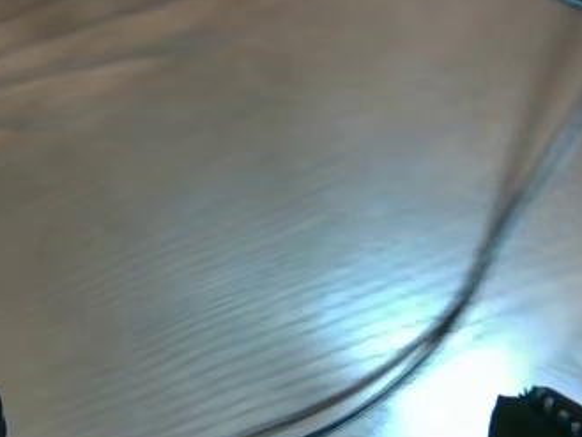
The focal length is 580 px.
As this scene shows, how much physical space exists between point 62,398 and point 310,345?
0.412 ft

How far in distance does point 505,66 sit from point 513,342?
0.132 metres

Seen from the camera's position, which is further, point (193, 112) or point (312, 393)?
point (312, 393)

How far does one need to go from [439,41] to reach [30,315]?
0.227 meters

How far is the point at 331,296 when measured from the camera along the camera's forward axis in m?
0.277

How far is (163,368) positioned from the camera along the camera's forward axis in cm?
27.8

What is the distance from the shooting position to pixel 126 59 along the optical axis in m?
0.247

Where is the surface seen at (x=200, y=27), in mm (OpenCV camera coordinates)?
(-39, -83, 246)

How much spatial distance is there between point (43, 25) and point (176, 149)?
78 millimetres

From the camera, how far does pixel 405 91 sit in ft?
0.850

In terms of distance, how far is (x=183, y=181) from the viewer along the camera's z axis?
25.9 centimetres

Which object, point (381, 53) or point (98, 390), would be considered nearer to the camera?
point (381, 53)

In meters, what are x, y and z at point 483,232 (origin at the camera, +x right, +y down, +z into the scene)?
(0.090, 0.007, 0.276)

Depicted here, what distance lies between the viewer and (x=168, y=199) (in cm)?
26.1

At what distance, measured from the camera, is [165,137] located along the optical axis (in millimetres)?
255

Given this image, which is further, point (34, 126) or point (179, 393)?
point (179, 393)

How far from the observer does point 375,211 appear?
270 mm

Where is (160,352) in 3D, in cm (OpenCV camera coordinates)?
(-6.4, 6.5, 27.6)

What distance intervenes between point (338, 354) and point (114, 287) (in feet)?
0.372

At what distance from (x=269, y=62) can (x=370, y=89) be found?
46mm

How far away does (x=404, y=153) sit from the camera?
0.265 m
